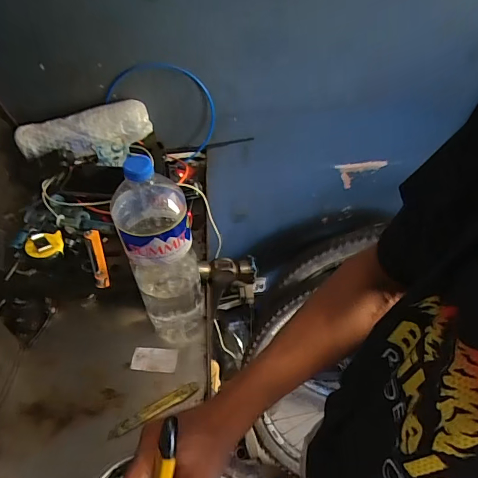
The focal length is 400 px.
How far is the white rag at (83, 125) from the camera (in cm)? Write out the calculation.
Opposite edges: (19, 148), (149, 117)
Physical size across the view ≈ 26.6 cm
Size in pixels = sqrt((149 - 19)^2 + (148 - 117)^2) = 134 px
Depth = focal length * physical size / size in pixels = 400 * 26.6 / 134 = 79.4 cm
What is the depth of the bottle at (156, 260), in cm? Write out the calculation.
Opposite edges: (128, 155), (197, 336)
Physical size across the view ≈ 26.2 cm
Size in pixels = sqrt((197 - 128)^2 + (336 - 155)^2) = 194 px
Depth = focal length * physical size / size in pixels = 400 * 26.2 / 194 = 54.0 cm
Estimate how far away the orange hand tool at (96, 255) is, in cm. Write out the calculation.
Opposite edges: (90, 230), (105, 288)
Physical size across the view ≈ 9.7 cm
Size in pixels = sqrt((105 - 90)^2 + (288 - 230)^2) = 60 px
Depth = focal length * physical size / size in pixels = 400 * 9.7 / 60 = 64.7 cm
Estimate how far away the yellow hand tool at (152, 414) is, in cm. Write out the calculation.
Opposite edges: (107, 436), (198, 384)
Physical size across the view ≈ 14.6 cm
Size in pixels = sqrt((198 - 107)^2 + (436 - 384)^2) = 105 px
Depth = focal length * physical size / size in pixels = 400 * 14.6 / 105 = 55.6 cm
